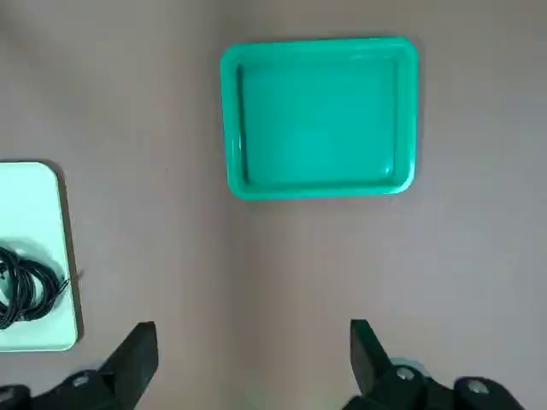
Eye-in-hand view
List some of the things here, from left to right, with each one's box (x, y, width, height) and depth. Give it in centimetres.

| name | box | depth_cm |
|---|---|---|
| black coiled cable | [0, 247, 68, 83] | 61.2 |
| light green tray | [0, 162, 78, 190] | 62.5 |
| green plastic tray | [221, 38, 197, 162] | 59.1 |

